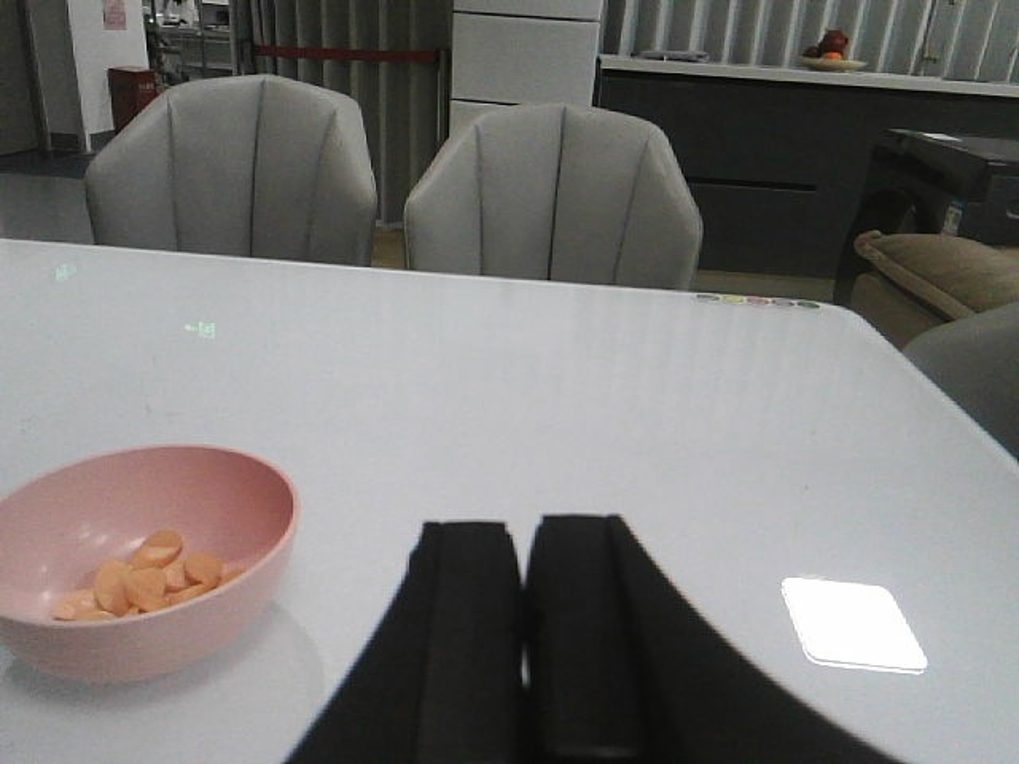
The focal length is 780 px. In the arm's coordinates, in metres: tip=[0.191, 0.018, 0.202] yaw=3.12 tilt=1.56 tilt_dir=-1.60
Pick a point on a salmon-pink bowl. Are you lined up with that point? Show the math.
Salmon-pink bowl: at (86, 513)
Spot straight below the gripper: (525, 579)
Error right in the picture ≈ -0.200 m
Error up in the picture ≈ 0.224 m
Picture right, in the arm's axes = (cos(yaw), sin(yaw)) = (cos(3.12), sin(3.12)) = (-1.000, 0.022)
Picture up, in the arm's axes = (-sin(yaw), cos(yaw)) = (-0.022, -1.000)
Move = error right * picture right + error up * picture up = -0.200 * (-1.000, 0.022) + 0.224 * (-0.022, -1.000) = (0.195, -0.228) m
Goal = tip + move = (0.191, 0.018) + (0.195, -0.228) = (0.386, -0.210) m
Length of the move = sqrt(0.195^2 + (-0.228)^2) = 0.300 m
Lined up (within 0.02 m)? 0.300 >= 0.02, so no
